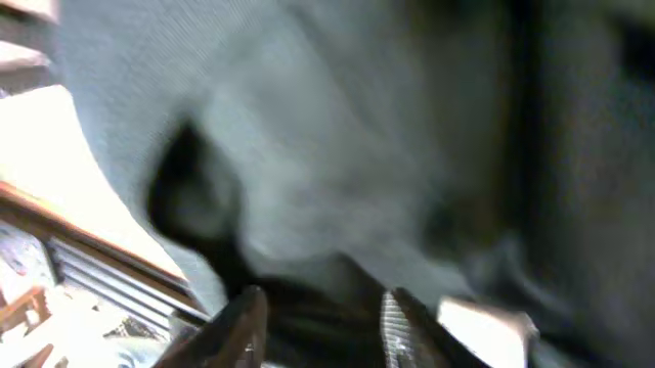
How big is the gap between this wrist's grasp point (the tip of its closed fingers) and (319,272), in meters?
0.045

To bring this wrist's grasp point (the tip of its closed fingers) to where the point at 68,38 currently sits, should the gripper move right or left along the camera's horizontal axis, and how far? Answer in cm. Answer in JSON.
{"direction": "left", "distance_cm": 7.8}

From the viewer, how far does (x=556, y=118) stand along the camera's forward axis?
0.092 m

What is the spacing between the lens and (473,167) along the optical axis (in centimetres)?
10.3

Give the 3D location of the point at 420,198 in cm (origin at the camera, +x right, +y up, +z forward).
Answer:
(3.2, -0.5, 11.1)

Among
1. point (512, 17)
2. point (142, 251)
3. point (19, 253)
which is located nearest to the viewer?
point (512, 17)

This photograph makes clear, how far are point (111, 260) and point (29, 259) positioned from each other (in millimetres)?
91

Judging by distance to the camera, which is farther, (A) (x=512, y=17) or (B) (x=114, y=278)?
(B) (x=114, y=278)

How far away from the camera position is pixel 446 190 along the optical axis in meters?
0.108

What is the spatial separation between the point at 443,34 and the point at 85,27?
0.104 meters

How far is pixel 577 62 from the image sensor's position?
0.276ft

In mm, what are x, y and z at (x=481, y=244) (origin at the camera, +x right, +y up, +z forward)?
(55, -22, 115)

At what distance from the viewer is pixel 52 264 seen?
306mm

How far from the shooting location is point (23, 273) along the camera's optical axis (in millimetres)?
324

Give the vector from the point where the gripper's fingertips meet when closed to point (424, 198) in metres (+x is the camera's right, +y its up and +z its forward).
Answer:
(0.034, 0.029, 0.016)

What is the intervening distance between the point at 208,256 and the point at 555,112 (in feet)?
0.440

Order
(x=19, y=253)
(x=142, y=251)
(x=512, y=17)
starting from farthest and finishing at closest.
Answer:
1. (x=19, y=253)
2. (x=142, y=251)
3. (x=512, y=17)

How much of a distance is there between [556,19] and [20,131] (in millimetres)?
345

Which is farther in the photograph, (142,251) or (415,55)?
(142,251)

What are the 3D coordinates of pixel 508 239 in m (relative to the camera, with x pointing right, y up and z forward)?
(0.063, -0.019, 0.113)

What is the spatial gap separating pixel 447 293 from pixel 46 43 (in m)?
0.163

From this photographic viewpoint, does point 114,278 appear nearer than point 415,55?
No

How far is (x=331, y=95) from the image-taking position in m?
0.097

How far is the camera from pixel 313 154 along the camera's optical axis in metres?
0.111

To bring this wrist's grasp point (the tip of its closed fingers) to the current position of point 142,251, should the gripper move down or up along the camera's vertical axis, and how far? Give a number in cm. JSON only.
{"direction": "down", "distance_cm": 2.3}

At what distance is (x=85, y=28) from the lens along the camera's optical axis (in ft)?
0.324
